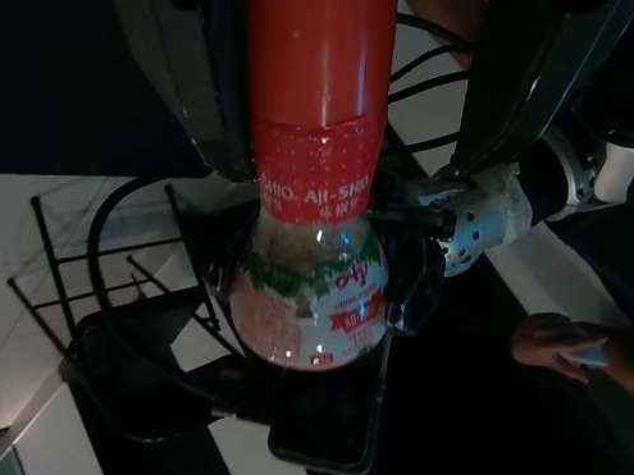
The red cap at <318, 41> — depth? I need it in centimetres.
7.8 centimeters

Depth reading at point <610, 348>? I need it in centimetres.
91.0 centimeters

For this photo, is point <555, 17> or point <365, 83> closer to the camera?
Point <555, 17>

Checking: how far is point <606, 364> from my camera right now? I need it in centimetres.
90.1 centimeters

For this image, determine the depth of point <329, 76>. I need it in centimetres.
8.1 centimeters

